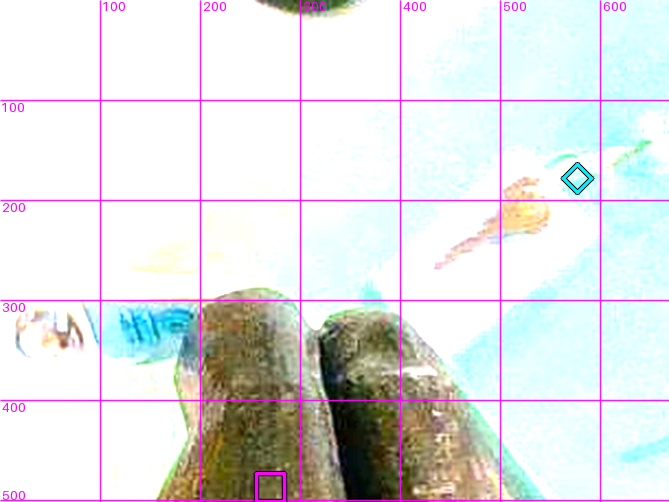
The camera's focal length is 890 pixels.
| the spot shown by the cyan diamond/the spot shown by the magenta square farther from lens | The spot shown by the cyan diamond |
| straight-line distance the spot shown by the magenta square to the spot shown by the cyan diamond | 30.6 cm |
